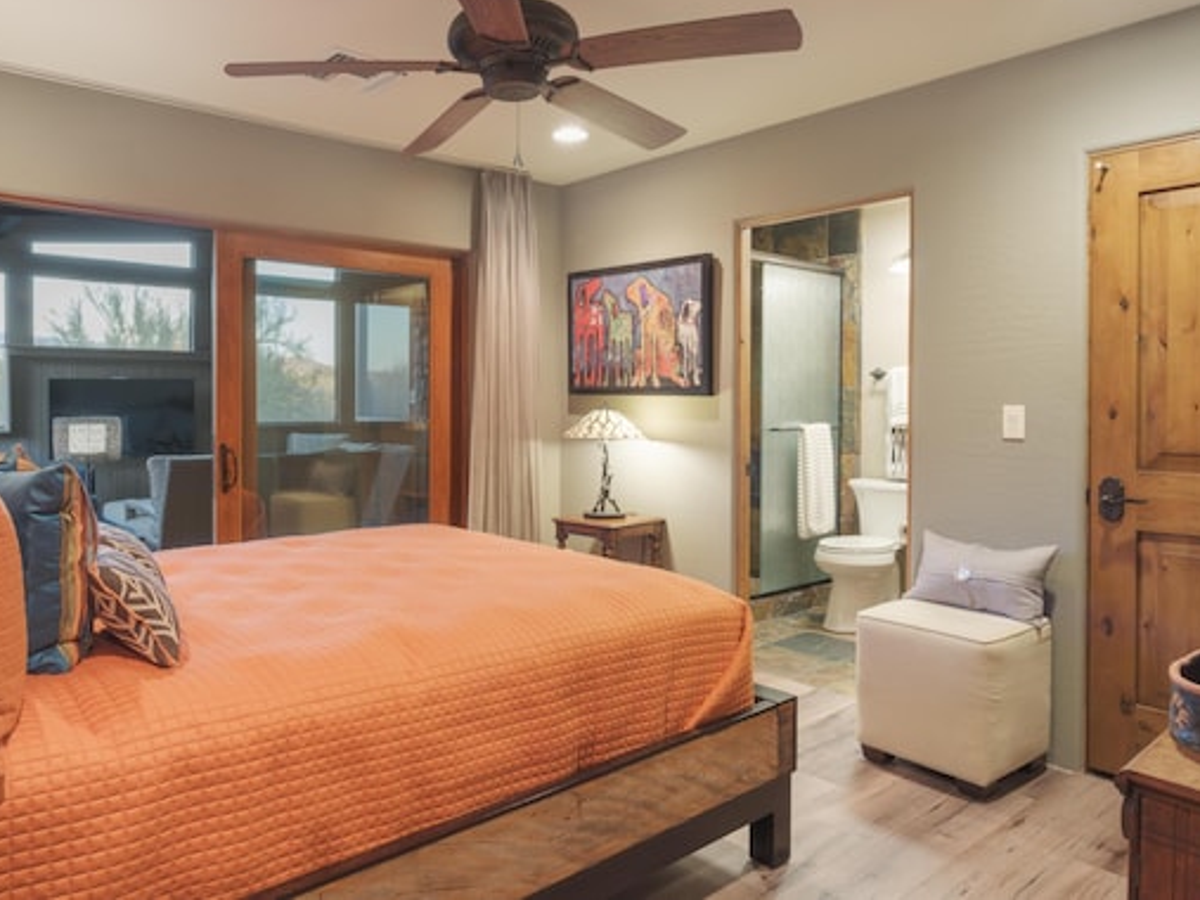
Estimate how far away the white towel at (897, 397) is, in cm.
500.0
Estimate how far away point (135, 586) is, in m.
1.65
